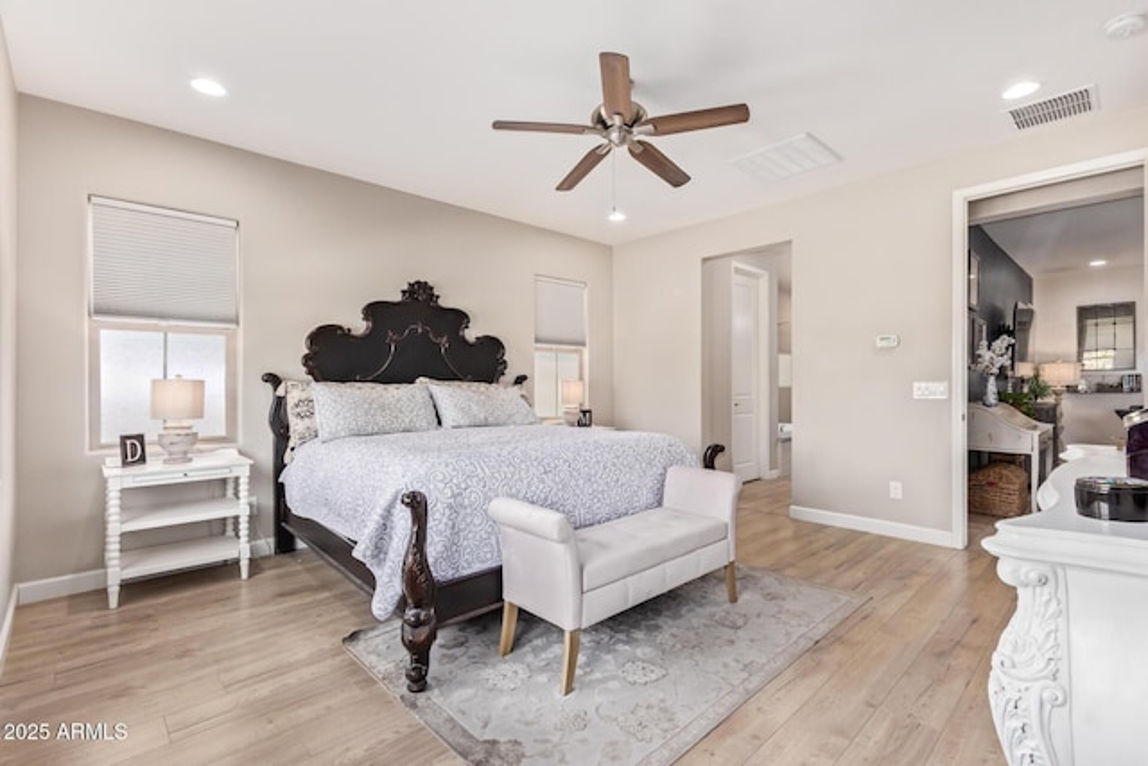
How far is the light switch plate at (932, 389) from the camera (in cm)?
392.6
